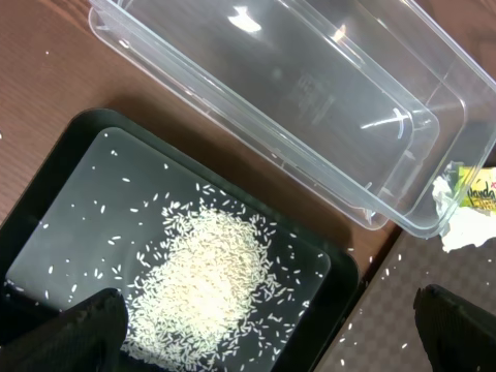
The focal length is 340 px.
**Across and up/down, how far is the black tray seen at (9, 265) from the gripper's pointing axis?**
left: 20.7 centimeters / down: 10.2 centimeters

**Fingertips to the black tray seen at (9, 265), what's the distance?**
27.0 centimeters

